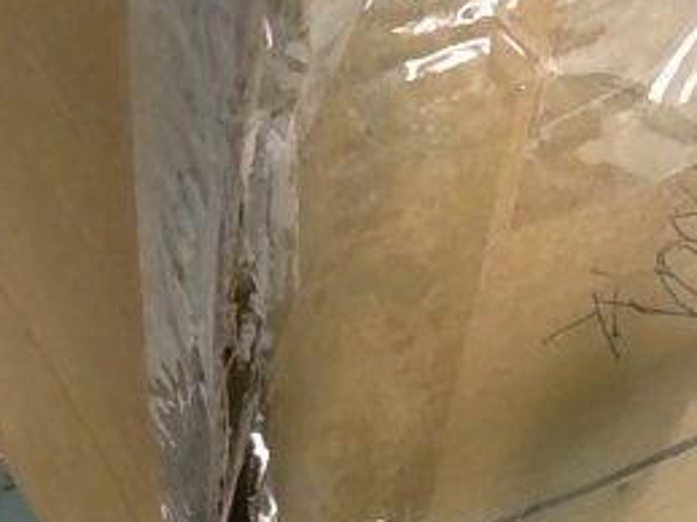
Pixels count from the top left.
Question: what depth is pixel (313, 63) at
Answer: 3.8 in

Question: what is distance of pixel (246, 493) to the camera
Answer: 5.0 in

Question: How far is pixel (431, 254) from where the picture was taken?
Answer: 4.7 in

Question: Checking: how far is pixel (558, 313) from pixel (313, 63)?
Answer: 2.1 in

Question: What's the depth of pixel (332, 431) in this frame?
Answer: 5.1 in

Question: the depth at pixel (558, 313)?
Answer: 5.4 in

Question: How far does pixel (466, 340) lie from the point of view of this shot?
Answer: 5.2 in

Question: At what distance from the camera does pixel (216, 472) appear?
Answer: 4.9 in

